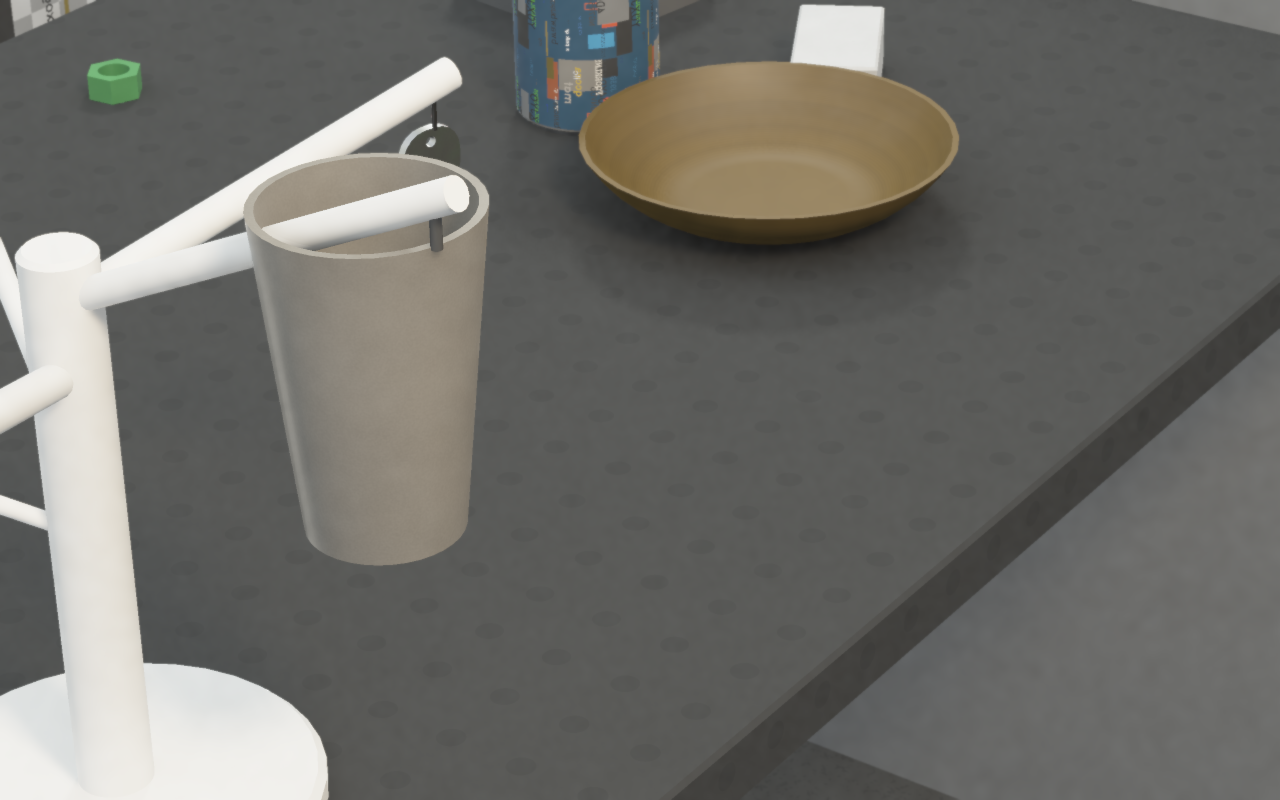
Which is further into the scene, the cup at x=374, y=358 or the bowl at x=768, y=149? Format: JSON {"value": "bowl"}
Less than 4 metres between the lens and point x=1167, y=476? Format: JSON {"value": true}
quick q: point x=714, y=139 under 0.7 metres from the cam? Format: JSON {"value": false}
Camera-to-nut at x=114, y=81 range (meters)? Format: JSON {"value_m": 1.70}
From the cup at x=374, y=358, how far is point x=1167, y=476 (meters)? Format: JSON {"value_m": 1.28}
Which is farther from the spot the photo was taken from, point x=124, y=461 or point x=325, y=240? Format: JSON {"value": "point x=124, y=461"}
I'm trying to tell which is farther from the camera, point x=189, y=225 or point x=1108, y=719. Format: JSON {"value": "point x=1108, y=719"}
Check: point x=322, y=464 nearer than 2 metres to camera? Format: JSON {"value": true}
